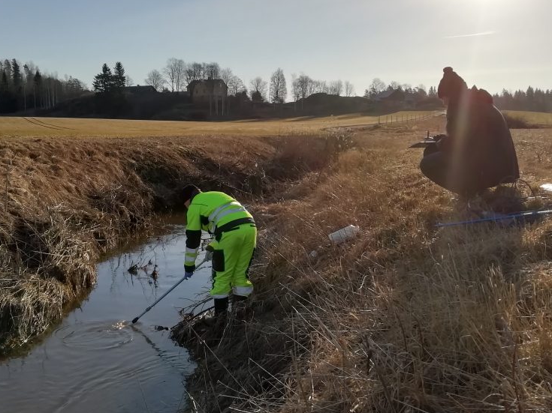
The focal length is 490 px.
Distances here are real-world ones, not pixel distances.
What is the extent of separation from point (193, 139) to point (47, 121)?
25690 millimetres

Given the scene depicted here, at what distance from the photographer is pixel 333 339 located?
3811 mm

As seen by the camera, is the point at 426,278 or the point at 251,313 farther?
the point at 251,313

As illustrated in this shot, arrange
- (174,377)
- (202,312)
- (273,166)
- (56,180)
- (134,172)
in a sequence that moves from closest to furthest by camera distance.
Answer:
(174,377) < (202,312) < (56,180) < (134,172) < (273,166)

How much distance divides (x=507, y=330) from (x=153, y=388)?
4.01 meters

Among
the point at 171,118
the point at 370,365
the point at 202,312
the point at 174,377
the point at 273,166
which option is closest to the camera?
the point at 370,365

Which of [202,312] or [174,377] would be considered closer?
[174,377]

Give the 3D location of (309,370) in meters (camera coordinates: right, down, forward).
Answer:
(0.25, 1.24, 3.75)

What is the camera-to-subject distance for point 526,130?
38.5 m

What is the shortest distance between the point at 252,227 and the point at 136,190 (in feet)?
31.5

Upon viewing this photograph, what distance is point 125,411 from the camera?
5136 millimetres

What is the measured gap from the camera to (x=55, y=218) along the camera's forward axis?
990 cm

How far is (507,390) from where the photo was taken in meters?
2.82

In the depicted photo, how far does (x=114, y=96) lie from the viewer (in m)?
72.3

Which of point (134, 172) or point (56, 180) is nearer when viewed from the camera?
point (56, 180)

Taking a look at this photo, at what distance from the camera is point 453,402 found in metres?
2.97

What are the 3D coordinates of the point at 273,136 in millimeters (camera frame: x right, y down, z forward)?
(-152, -3794, 26949)

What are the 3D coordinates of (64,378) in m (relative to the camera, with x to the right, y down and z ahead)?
(-2.57, 2.08, 5.81)

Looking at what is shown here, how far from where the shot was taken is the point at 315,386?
364 centimetres

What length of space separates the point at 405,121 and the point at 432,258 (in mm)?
53158

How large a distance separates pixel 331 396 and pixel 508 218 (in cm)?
384

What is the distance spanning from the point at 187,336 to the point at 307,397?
362 cm

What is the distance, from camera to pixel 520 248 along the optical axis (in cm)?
498
